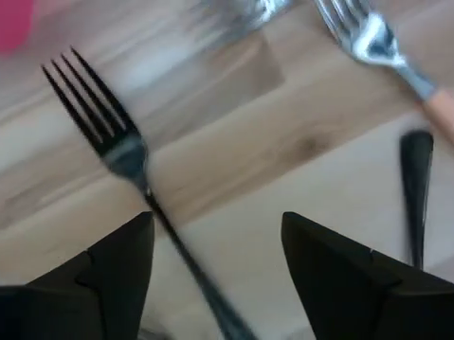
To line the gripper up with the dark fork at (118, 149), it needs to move 4.8 centimetres left.
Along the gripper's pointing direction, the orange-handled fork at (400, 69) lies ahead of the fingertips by 7.2 centimetres.
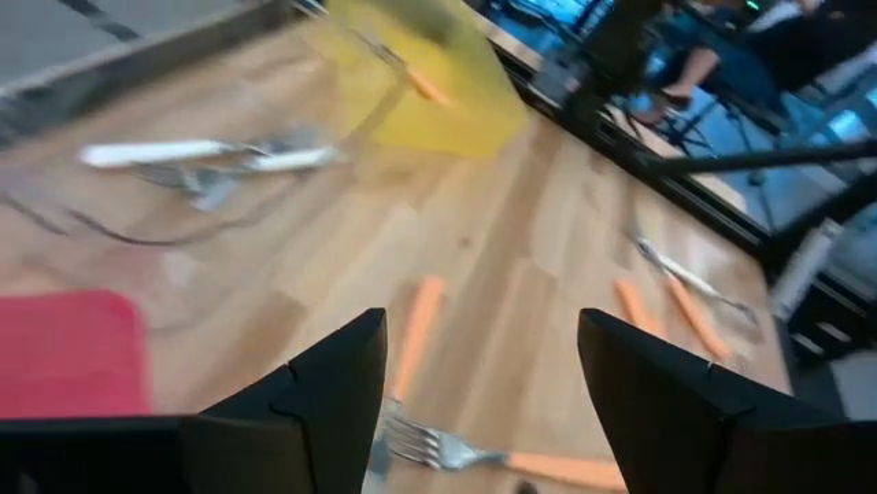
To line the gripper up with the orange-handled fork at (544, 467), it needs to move 6.2 centimetres right.
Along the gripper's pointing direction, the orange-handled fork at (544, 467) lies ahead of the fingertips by 14.6 centimetres.
